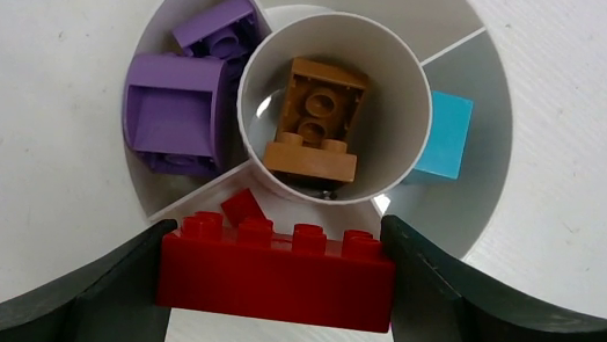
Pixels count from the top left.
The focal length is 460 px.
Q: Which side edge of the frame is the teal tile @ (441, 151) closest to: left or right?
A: Right.
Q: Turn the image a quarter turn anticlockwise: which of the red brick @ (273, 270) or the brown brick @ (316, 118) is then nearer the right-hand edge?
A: The red brick.
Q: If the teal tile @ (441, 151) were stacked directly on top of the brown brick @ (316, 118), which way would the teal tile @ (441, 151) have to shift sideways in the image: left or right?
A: Left.
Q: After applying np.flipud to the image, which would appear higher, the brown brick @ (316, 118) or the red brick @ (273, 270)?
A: The red brick.
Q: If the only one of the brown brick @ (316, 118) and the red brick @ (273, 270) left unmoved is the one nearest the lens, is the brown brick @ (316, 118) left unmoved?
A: No.
